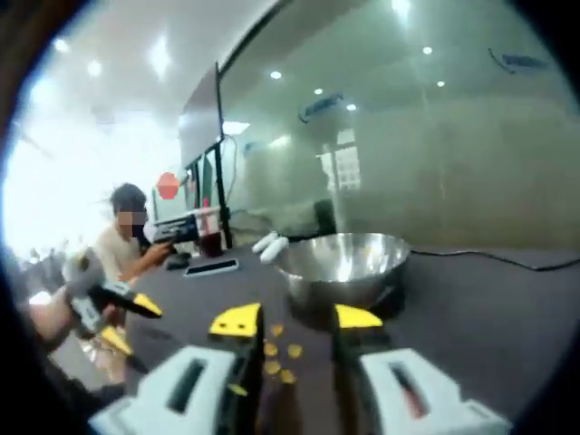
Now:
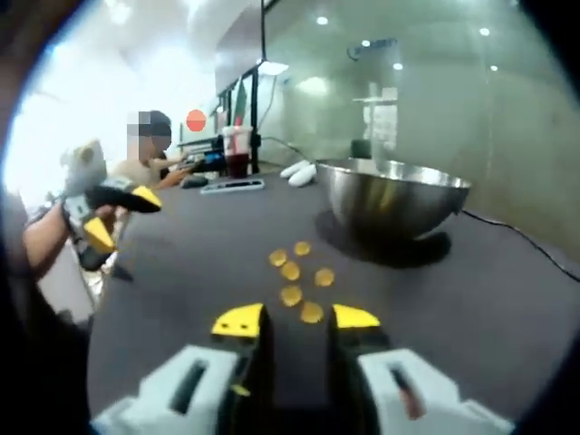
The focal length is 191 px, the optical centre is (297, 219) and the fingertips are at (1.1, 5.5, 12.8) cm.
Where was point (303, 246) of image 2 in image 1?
[278, 326]
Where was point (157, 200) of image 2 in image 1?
[157, 309]
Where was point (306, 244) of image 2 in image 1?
[279, 325]
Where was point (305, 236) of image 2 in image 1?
[279, 317]
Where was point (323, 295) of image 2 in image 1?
[295, 366]
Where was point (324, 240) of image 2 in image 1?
[296, 317]
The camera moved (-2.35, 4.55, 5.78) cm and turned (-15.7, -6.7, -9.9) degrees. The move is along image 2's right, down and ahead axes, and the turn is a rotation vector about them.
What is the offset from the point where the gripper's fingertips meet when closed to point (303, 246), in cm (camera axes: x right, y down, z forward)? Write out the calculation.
In image 1: (278, 326)
Lens distortion: too large to triangulate
Depth: about 20.2 cm
Right of the camera = (x - centre x) * depth / focal length = (303 - 297) * 20.2 / 191 = 0.6 cm
Down from the camera = (y - centre y) * depth / focal length = (246 - 219) * 20.2 / 191 = 2.9 cm
Offset = (right, down, depth) - fingertips = (0.6, 2.9, 20.2) - (1.1, 5.5, 12.8) = (-0.5, -2.6, 7.4) cm
Between the fingers? no
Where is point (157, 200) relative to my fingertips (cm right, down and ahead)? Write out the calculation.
In image 1: (157, 309)
Lens distortion: too large to triangulate
Depth: about 17.6 cm
Right of the camera: about -16.1 cm
Down from the camera: about -2.2 cm
Offset = (right, down, depth) - fingertips = (-16.1, -2.2, 17.6) - (1.1, 5.5, 12.8) = (-17.2, -7.7, 4.8) cm
Between the fingers? no
